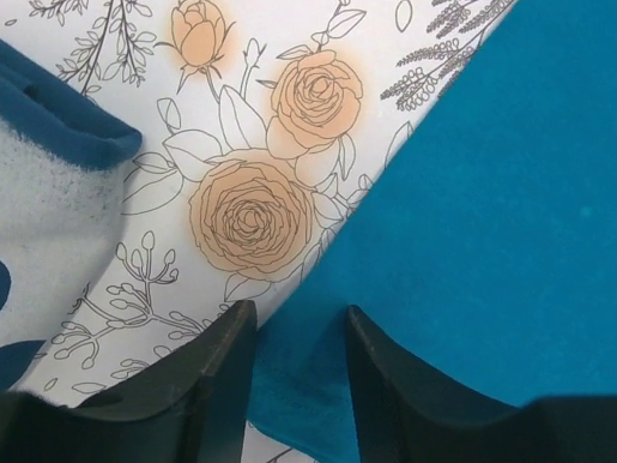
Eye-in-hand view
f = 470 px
Operator: Are the camera and point <611, 374> separated by more than 10 inches? Reply YES or NO.
Robot: NO
Operator: How far apart, point to point, are point <42, 235> and point <169, 8>? Tell me briefly.
Robot: About 2.9 inches, straight-line.
Operator: need distance point <151, 289> to point <29, 160>
Tell me briefly.
Robot: Around 2.1 inches, point to point.
Operator: Quick one: depth of point <29, 160>? Answer in a sentence.
Robot: It's roughly 4.7 inches from the lens.
Operator: What is the depth value of point <610, 293>? Tell me briefly.
Robot: Approximately 5.8 inches.
